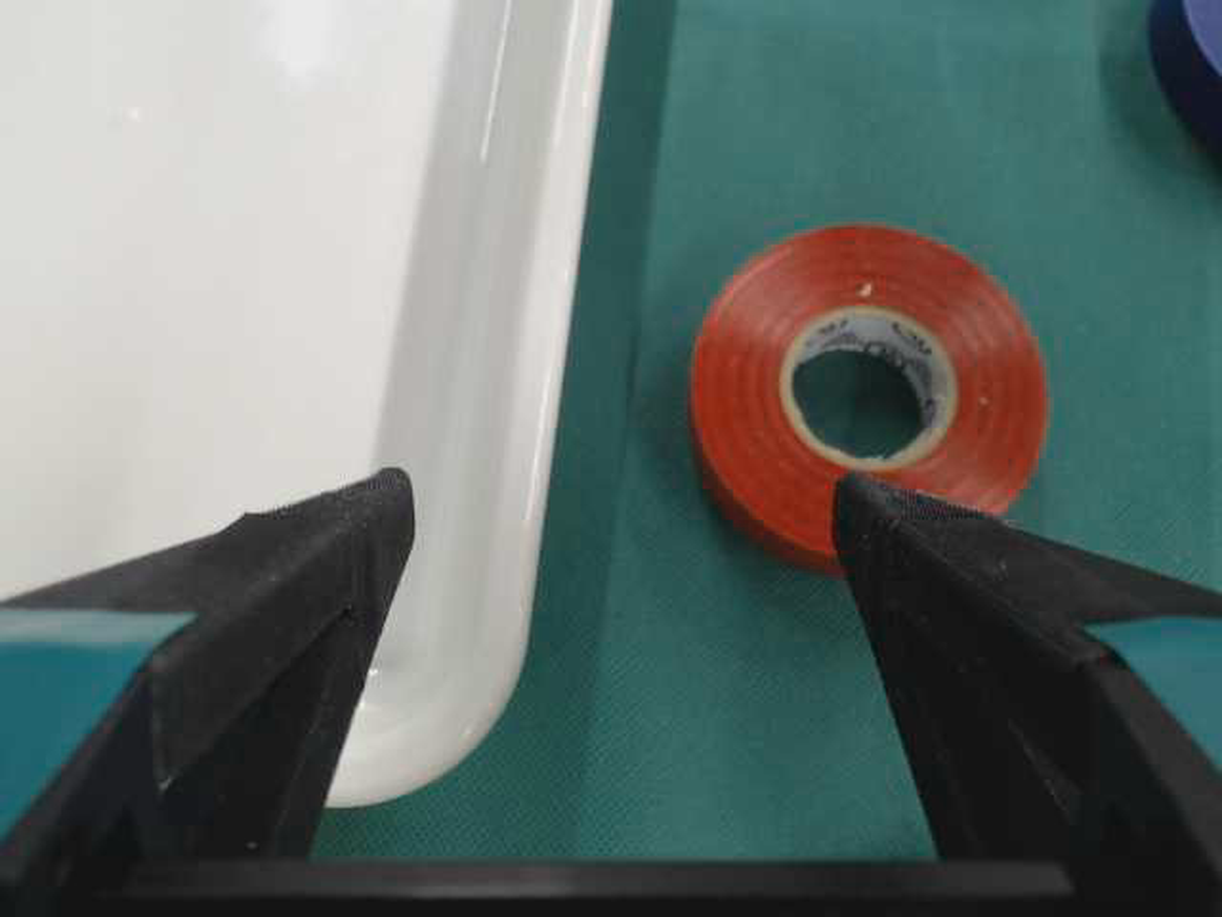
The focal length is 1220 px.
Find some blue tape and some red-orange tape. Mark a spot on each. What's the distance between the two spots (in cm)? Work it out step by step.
Blue tape: at (1180, 77), depth ~ 28.9 cm
Red-orange tape: at (884, 291), depth ~ 25.7 cm
Difference across the image ~ 9.6 cm
Depth difference = 28.9 - 25.7 = 3.2 cm
Distance = sqrt(difference across the image**2 + depth difference**2) = sqrt(9.6**2 + 3.2**2) = 10.1 cm
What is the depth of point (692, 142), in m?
0.287
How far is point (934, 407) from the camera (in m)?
0.256
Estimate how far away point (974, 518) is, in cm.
13.4
